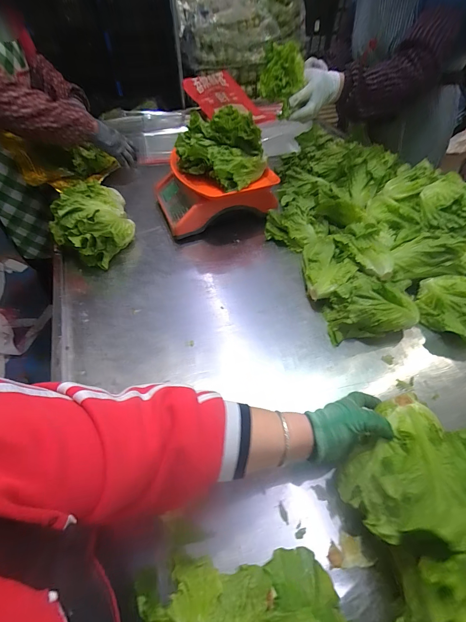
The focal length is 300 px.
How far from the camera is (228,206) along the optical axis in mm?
761

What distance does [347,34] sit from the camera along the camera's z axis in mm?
940

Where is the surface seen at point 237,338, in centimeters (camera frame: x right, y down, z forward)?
(0.9, 5.4, 59.4)

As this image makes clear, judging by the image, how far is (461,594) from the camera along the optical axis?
0.242 meters

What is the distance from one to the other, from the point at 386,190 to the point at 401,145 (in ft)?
1.039

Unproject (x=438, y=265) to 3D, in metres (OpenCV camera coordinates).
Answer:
(0.431, -0.094, 0.628)

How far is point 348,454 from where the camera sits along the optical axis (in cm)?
39.5

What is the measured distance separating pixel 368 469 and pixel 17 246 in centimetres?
131.8

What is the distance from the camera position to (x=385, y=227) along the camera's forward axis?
0.767 meters

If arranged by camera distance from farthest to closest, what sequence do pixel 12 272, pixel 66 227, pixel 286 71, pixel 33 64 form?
pixel 12 272 > pixel 33 64 > pixel 66 227 > pixel 286 71

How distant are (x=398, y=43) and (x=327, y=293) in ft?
2.369

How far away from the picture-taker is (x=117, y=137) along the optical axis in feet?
2.901

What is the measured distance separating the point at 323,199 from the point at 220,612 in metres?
0.733

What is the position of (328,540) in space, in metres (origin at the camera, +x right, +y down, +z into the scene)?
(0.122, 0.292, 0.382)

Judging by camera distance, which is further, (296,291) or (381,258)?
(296,291)

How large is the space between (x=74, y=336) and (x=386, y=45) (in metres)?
1.079

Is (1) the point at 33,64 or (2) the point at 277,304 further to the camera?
(1) the point at 33,64

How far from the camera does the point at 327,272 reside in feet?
2.040

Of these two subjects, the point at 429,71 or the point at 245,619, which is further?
the point at 429,71

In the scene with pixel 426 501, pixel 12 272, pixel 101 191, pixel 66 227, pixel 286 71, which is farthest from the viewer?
pixel 12 272

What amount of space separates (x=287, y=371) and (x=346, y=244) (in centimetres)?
30.1

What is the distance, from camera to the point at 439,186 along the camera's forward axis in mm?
709

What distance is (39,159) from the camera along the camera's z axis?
3.079ft
